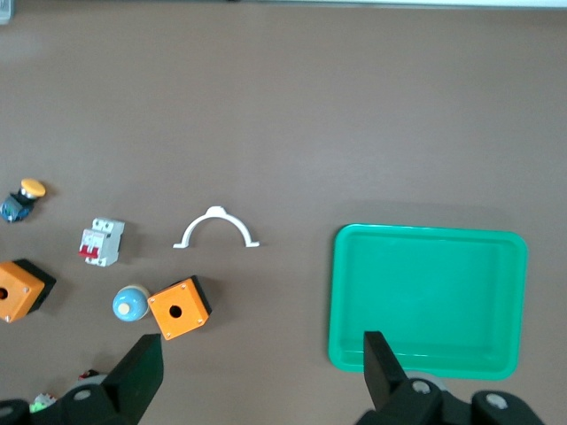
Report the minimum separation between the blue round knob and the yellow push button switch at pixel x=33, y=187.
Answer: 22 cm
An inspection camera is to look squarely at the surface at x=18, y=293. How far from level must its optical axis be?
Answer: 88°
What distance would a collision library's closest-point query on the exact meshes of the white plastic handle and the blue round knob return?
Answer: 10 cm
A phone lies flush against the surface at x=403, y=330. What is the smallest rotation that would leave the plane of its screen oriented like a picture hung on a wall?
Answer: 90°
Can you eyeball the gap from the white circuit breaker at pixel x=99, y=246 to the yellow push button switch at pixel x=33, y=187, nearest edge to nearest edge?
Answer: 12 cm
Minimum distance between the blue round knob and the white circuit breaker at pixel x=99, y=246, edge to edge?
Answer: 5 cm
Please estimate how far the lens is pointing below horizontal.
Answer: 87°
